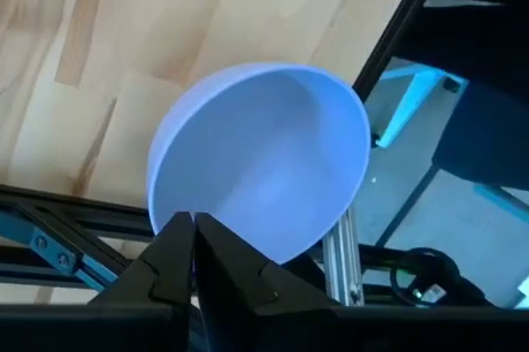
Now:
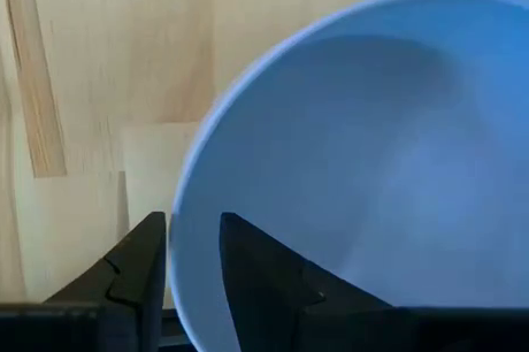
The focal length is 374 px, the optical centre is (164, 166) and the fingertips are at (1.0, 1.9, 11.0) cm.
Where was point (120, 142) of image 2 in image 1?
[122, 79]
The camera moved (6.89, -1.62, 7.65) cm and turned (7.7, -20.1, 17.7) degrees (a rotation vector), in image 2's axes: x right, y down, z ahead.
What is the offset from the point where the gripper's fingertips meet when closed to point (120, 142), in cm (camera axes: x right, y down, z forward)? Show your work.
In image 1: (122, 79)
Lens distortion: small
Without the rotation = (122, 79) rotated by (-7.7, 20.1, -17.7) degrees = (236, 126)
Disparity in x = 236 - 120 = 116 px
Pixels from centre = 236 - 164 = 72 px
Depth = (focal length * move right - pixels from centre * move ahead) / disparity = (374 * 6.89 - 72 * 7.65) / 116 = (2576.86 - 550.8) / 116 = 2026.06 / 116 = 17.5 cm
Right of the camera = (x - centre x) * depth / focal length = (120 - 164) * 17.5 / 374 = -2.1 cm
Down from the camera = (y - centre y) * depth / focal length = (142 - 166) * 17.5 / 374 = -1.1 cm
Offset = (right, down, depth) - fingertips = (-2.1, -1.1, 17.5) - (1.0, 1.9, 11.0) = (-3.1, -3.0, 6.5) cm
Between the fingers? no
